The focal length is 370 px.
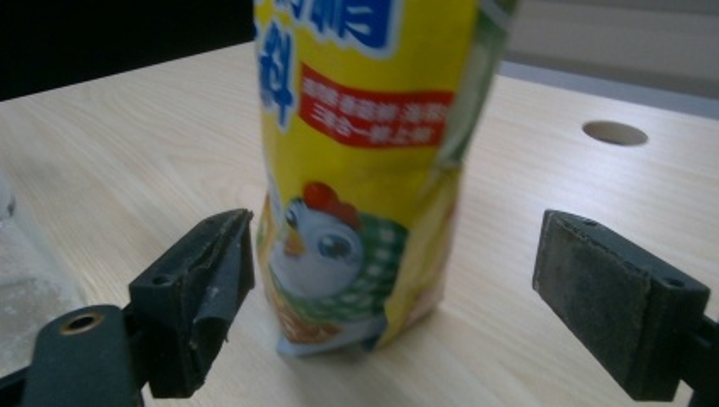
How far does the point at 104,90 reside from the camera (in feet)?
1.475

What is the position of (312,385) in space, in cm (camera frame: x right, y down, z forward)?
(-1.9, 7.4, 14.9)

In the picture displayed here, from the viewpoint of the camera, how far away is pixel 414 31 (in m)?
0.063

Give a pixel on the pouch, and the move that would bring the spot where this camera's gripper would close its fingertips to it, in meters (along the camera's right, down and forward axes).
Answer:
(365,170), offset (-0.007, -0.014, -0.030)

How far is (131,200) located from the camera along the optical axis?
0.852 ft

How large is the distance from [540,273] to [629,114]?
33.3 cm

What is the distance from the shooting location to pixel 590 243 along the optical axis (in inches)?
3.06

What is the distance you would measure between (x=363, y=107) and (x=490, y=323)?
135 millimetres

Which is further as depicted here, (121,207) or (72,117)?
(72,117)

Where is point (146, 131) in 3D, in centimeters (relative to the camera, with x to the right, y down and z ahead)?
(-20.4, -6.9, 35.2)

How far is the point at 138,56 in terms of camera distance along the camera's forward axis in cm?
56.7

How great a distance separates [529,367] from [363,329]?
0.245ft

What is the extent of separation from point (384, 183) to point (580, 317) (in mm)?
52

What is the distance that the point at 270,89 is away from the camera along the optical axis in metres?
0.093

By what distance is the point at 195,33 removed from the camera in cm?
62.3

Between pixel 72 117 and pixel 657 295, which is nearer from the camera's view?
pixel 657 295

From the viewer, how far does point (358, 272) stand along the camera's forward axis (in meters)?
0.107

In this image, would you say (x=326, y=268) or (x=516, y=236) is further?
(x=516, y=236)
